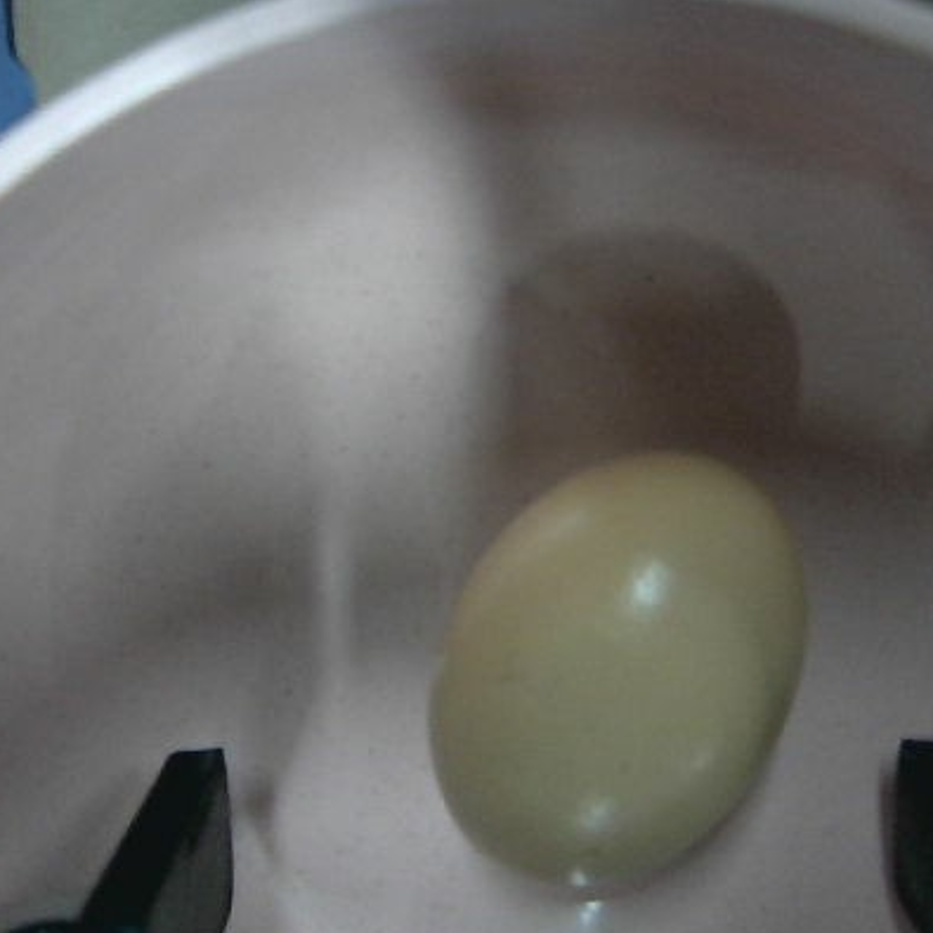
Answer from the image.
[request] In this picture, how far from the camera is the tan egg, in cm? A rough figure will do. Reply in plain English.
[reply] The scene depth at the tan egg is 13cm.
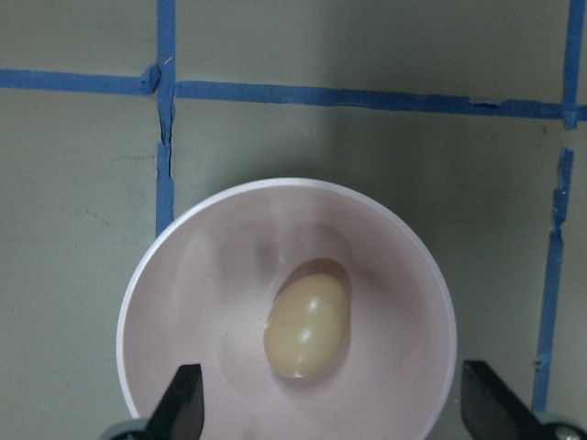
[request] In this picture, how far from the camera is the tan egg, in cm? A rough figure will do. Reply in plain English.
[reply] The scene depth at the tan egg is 22cm.
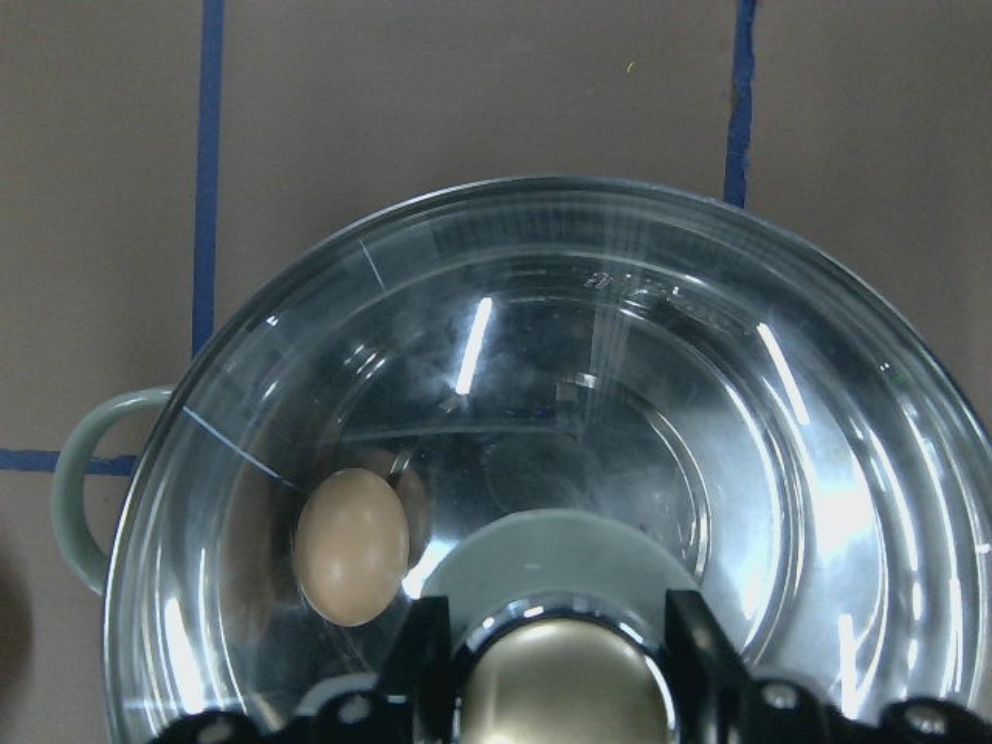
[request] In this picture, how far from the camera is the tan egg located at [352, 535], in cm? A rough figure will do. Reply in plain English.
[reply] The scene depth at the tan egg located at [352, 535] is 26cm.
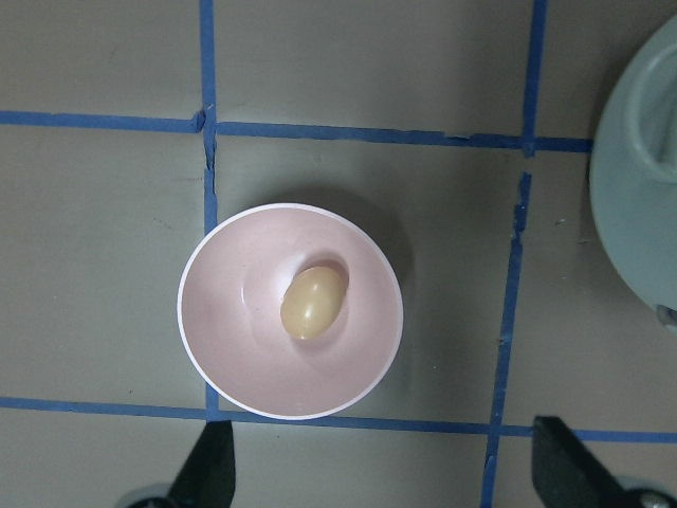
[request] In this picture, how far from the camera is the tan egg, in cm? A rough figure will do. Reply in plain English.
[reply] The scene depth at the tan egg is 36cm.
